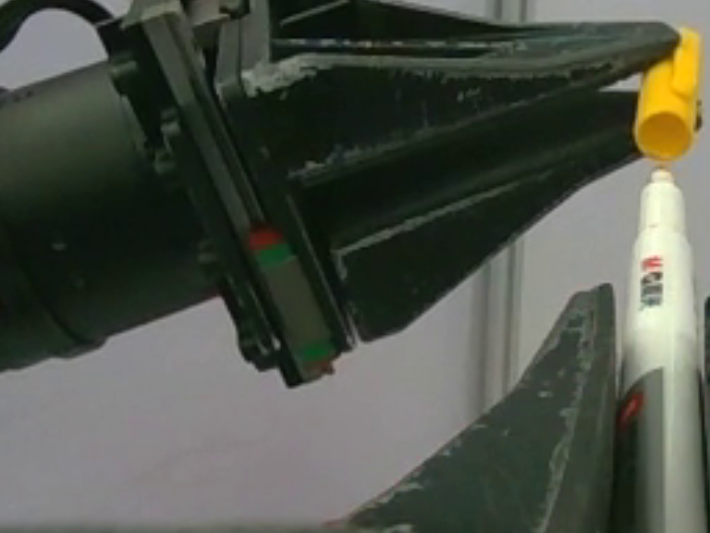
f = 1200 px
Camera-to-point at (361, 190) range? 0.241 meters
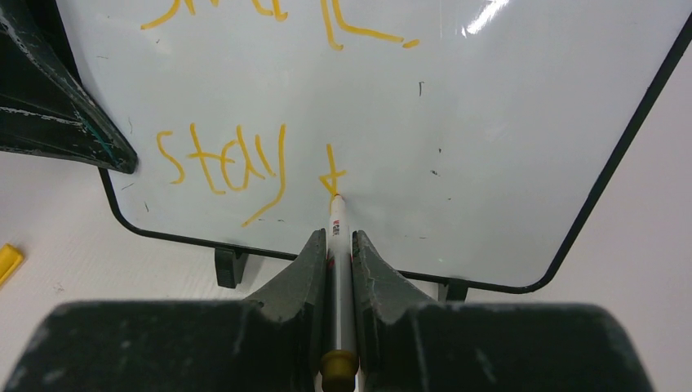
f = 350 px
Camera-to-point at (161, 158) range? 0.232 meters
